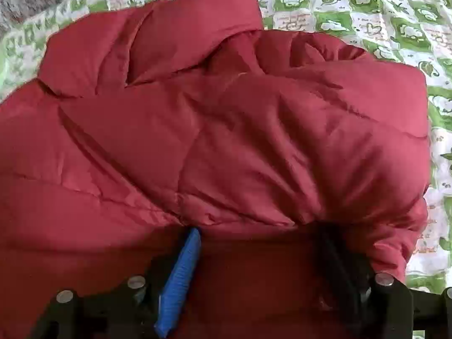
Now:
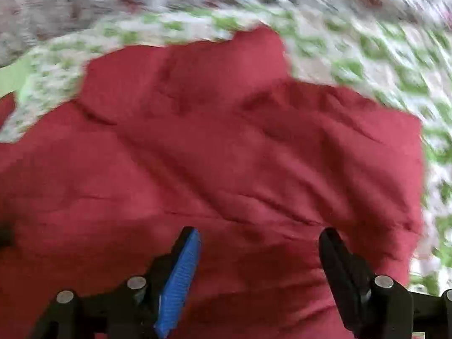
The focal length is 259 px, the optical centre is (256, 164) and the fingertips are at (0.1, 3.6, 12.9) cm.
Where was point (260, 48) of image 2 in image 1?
out of view
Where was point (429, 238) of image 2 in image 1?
[436, 224]
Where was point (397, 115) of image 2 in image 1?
[393, 68]
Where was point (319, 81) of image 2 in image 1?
[296, 30]
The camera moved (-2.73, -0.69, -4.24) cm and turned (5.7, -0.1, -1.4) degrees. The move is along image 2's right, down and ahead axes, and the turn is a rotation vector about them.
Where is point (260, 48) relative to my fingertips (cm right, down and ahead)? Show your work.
In image 1: out of view, so can't triangulate
Depth ≈ 24.4 cm
Right of the camera ≈ 0.4 cm
Down from the camera ≈ -11.8 cm
From the fingertips = (right, down, depth) - fingertips = (0.4, -11.8, 24.4) - (0.1, 3.6, 12.9) = (0.3, -15.4, 11.5) cm
Between the fingers? no
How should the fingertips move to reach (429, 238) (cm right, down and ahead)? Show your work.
In image 1: (436, 224)
Lens distortion: too large to triangulate
Depth ≈ 15.9 cm
Right of the camera ≈ 13.1 cm
Down from the camera ≈ 5.6 cm
From the fingertips = (right, down, depth) - fingertips = (13.1, 5.6, 15.9) - (0.1, 3.6, 12.9) = (13.0, 2.0, 3.0) cm
Between the fingers? no
